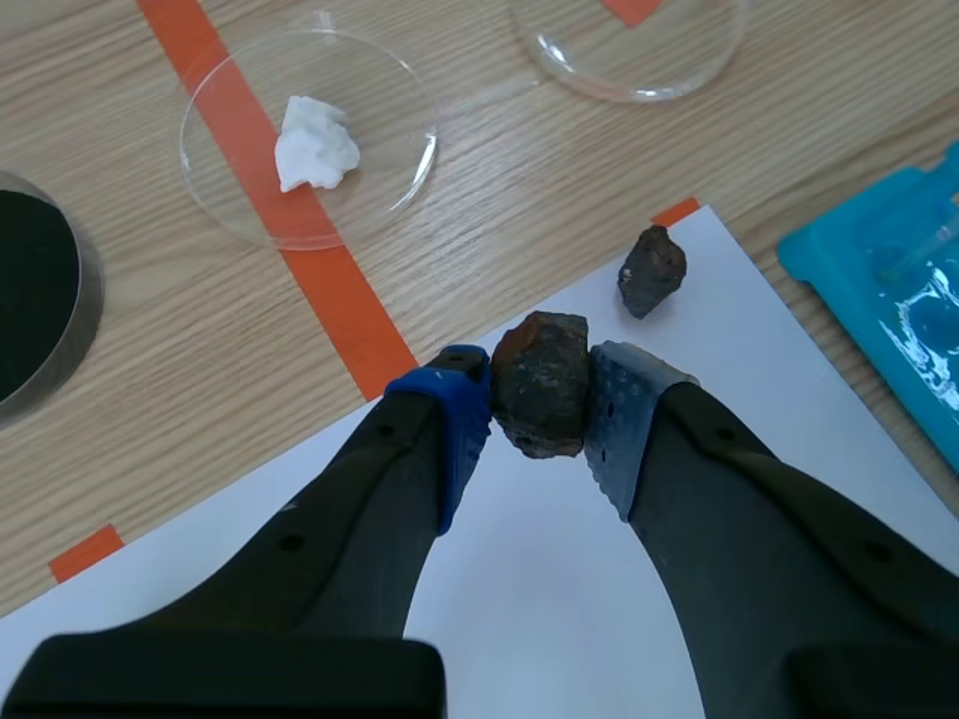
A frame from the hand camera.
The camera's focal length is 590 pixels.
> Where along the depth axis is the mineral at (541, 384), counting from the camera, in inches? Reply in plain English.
The mineral at (541, 384) sits 4.6 in from the camera.
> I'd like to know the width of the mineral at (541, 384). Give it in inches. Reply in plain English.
The physical width of the mineral at (541, 384) comes out to 0.8 in.
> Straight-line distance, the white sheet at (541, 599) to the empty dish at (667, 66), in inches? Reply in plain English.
The actual distance between the white sheet at (541, 599) and the empty dish at (667, 66) is close to 7.8 in.
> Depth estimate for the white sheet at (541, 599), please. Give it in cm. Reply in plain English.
The range from the camera to the white sheet at (541, 599) is 17.2 cm.
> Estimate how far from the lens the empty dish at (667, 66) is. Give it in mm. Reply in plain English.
The empty dish at (667, 66) appears at a camera distance of 224 mm.
